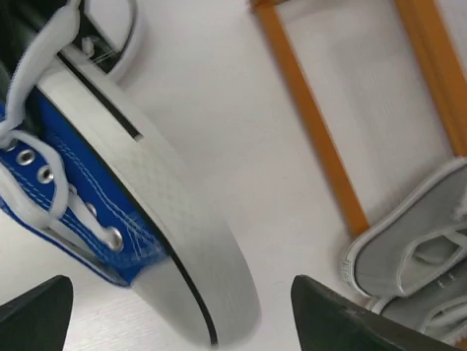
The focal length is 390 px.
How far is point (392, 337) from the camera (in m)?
0.089
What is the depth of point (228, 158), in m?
0.424
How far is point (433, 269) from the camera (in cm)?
37.5
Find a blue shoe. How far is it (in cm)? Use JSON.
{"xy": [15, 116], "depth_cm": 16.3}
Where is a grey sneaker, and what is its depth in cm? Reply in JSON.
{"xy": [439, 225], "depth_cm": 37.7}
